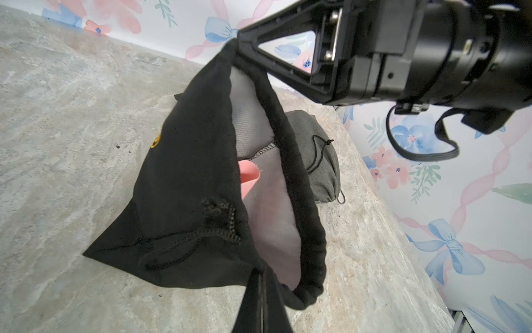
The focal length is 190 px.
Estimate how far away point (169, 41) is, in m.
0.415
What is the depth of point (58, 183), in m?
0.218
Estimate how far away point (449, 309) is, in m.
0.534
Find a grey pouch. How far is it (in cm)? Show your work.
Location: (313, 140)
Opposite edges: (303, 111), (333, 200)
Size in pixels = √((333 − 303)² + (200 − 111)²) = 94 px
Physical size ≈ 20.9 cm
Depth = focal length × physical size / size in pixels = 190 × 20.9 / 94 = 42.2 cm
